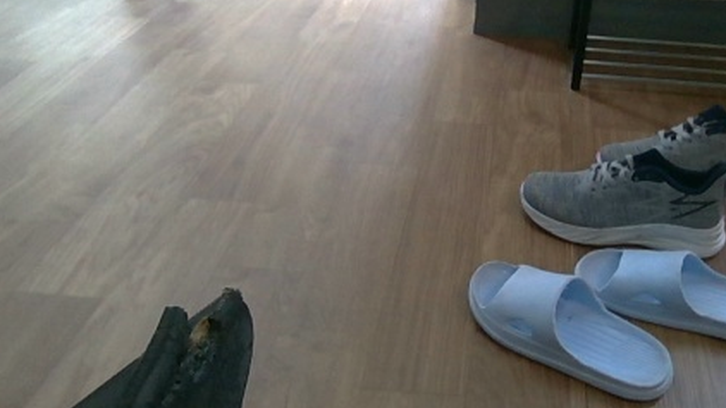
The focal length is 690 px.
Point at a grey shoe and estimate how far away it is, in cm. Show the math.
Location: (637, 202)
Endpoints: (522, 188), (724, 207)
Span in pixels = sqrt((724 - 522)^2 + (207 - 188)^2) = 203 px
Physical span: about 24.9 cm
Distance = focal length * physical span / span in pixels = 690 * 24.9 / 203 = 84.6 cm
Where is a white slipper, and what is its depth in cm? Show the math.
Location: (541, 314)
Endpoints: (471, 283), (672, 368)
Span in pixels = sqrt((672 - 471)^2 + (368 - 283)^2) = 218 px
Physical span: about 22.5 cm
Distance = focal length * physical span / span in pixels = 690 * 22.5 / 218 = 71.2 cm
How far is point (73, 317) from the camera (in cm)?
73.5
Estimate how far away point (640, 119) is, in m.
1.093
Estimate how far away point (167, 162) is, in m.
0.995
